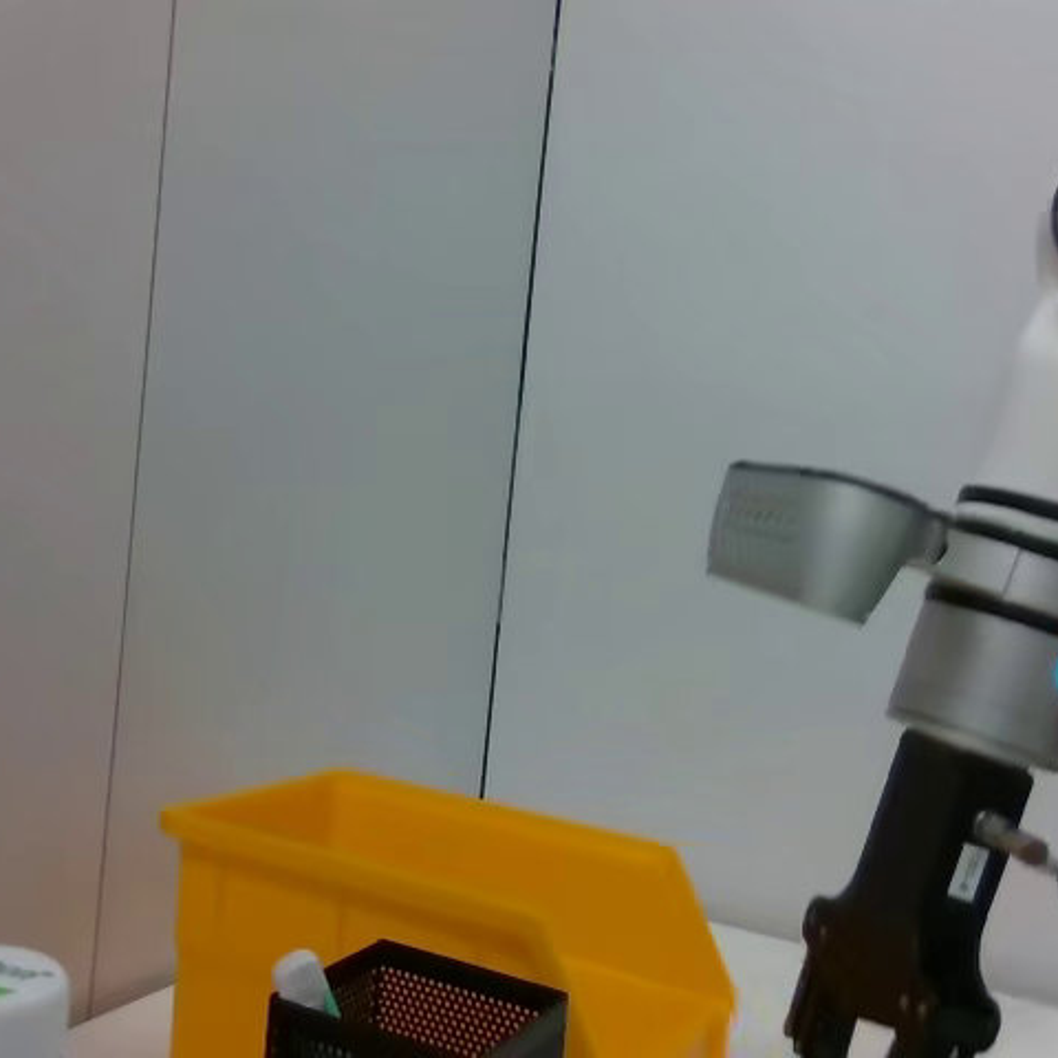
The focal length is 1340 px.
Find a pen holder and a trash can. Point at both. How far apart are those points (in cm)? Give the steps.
Pen holder: at (422, 1019), depth ~ 46.1 cm
Trash can: at (422, 893), depth ~ 51.0 cm
Offset in the image plane ~ 3.0 cm
Depth offset = 51.0 - 46.1 = 4.9 cm
Straight-line distance = sqrt(offset in the image plane**2 + depth offset**2) = sqrt(3.0**2 + 4.9**2) = 5.7 cm
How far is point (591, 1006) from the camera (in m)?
0.60
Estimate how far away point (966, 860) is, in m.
0.46
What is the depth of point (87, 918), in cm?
65.2
